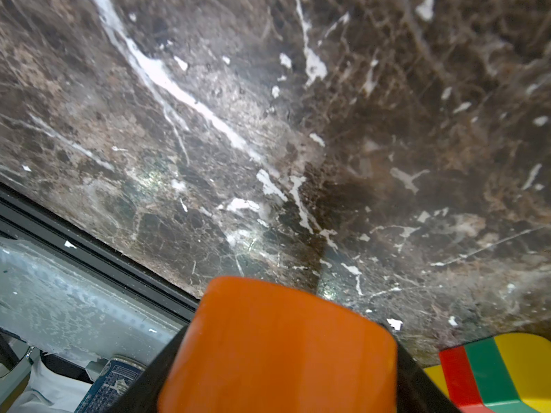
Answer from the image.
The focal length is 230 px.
For point [484, 340] versus point [215, 110], closer to the camera is point [215, 110].
Along the camera's viewing axis, point [378, 42] is 73 mm out.
The distance separating point [215, 110] and point [484, 340] is roughly 202 mm.
Point [104, 25] has a depth from the camera of 91 mm.
Point [104, 25] and point [464, 219] sit about 166 mm from each other.
